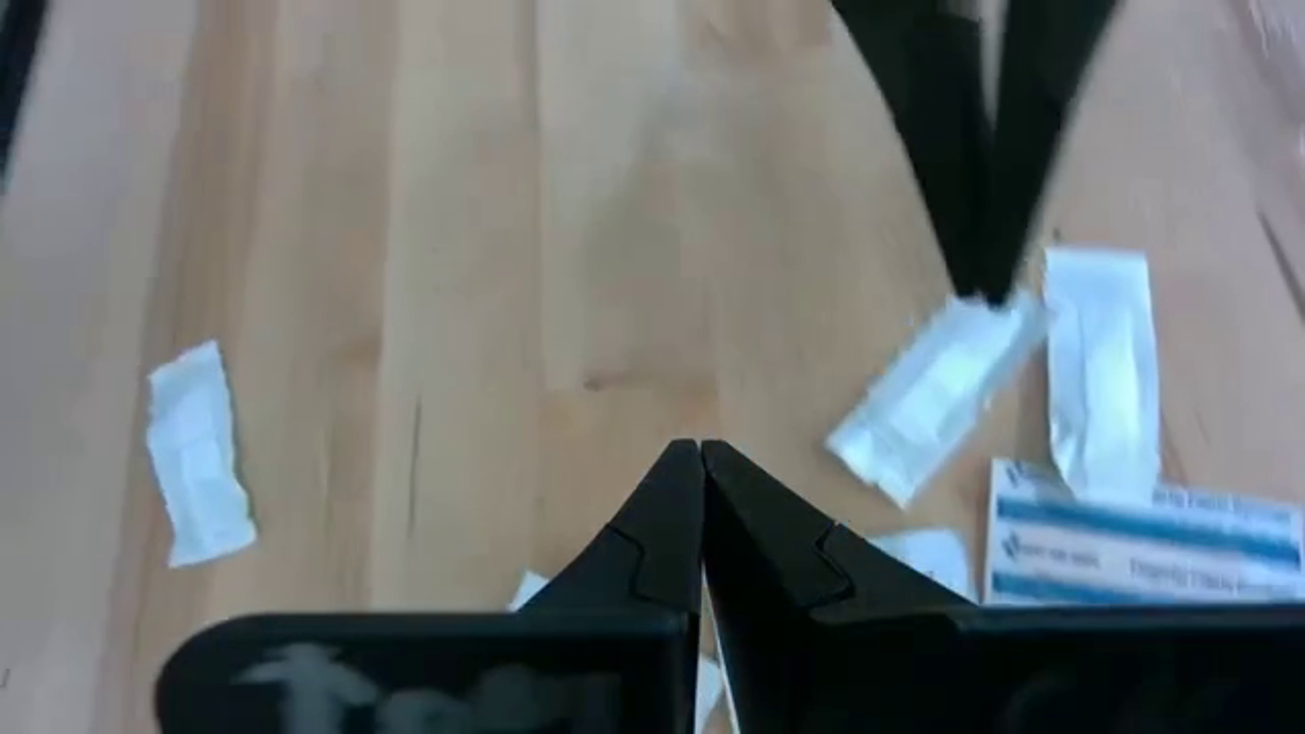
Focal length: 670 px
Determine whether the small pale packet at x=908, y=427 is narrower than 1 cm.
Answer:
No
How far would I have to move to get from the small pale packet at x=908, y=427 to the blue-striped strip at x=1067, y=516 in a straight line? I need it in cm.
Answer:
3.7 cm
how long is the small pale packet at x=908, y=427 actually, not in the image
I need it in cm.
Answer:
6.0 cm
